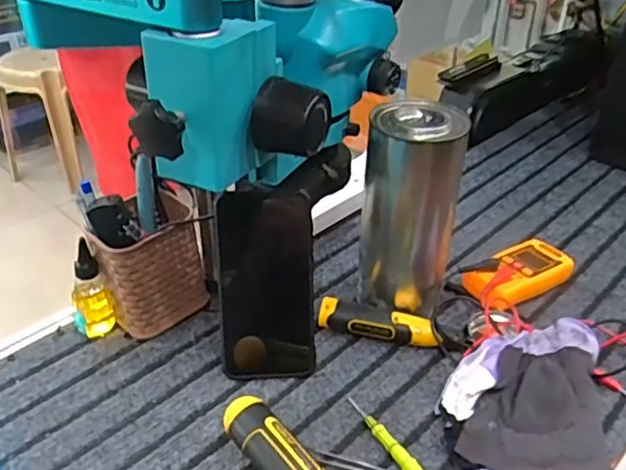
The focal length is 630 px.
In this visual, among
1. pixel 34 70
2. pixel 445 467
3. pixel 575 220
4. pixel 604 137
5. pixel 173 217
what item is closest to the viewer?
pixel 445 467

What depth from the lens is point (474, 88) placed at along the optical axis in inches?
36.23

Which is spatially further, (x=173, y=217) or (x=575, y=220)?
(x=575, y=220)

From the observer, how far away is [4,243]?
6.781ft

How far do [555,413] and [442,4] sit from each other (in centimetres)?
62.4

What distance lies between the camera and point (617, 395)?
54.3 cm

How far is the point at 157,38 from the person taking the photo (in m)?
0.390

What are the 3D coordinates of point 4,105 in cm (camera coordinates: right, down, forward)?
(-118.0, -49.6, 240.6)

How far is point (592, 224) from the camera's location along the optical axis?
77.3cm

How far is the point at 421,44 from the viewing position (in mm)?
913

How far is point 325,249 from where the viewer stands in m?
0.723

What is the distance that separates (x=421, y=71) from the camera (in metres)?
2.155

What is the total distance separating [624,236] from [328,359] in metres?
0.421

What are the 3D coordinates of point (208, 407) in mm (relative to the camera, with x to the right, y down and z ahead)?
(-88, 145, 530)

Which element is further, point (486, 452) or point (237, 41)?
point (486, 452)

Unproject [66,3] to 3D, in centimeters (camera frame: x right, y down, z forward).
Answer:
(-16.5, -15.5, 42.2)

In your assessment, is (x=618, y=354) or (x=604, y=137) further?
(x=604, y=137)

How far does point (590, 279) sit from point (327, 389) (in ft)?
1.062

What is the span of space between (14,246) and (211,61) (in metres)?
1.878

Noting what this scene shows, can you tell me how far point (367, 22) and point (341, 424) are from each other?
13.05 inches

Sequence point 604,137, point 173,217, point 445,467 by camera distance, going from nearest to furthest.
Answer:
point 445,467, point 173,217, point 604,137

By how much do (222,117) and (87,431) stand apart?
283mm

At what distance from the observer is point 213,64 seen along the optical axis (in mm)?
386
